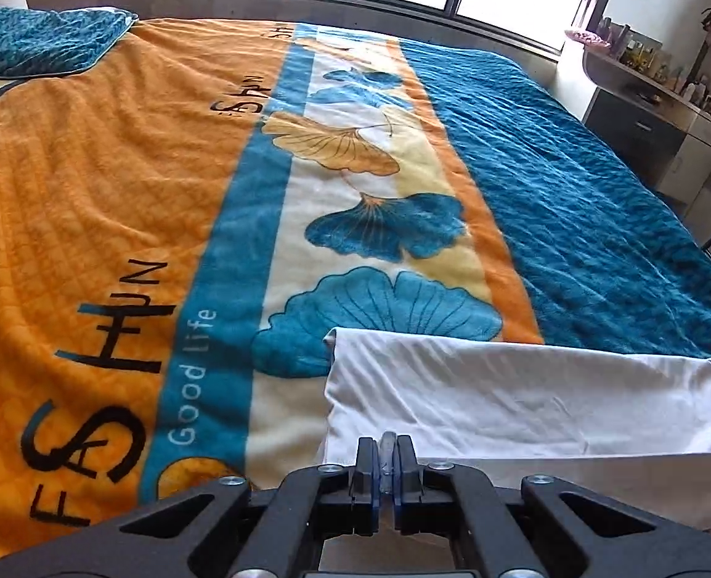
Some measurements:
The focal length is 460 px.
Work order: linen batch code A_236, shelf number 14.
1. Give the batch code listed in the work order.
The batch code is A_236.
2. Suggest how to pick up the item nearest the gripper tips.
Pinch an edge and lift gently.
3. What distance is the bed @ (109, 182) from the camera at?
about 47.4 cm
4. distance camera the spot at (128, 264)
about 37.2 cm
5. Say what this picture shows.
A dark gripper is positioned over white fabric on a bed with a colorful leaf-patterned blanket.
6. At what distance from the camera does the spot at (18, 290) appear?
about 31.9 cm
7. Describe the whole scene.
A bed is covered with an orange, teal and white blanket decorated with fan-shaped leaves and lettering. A piece of white fabric lies on it in front of a dark two-fingered gripper. Behind the bed are a window and, on the right, a piece of furniture with small items on top.
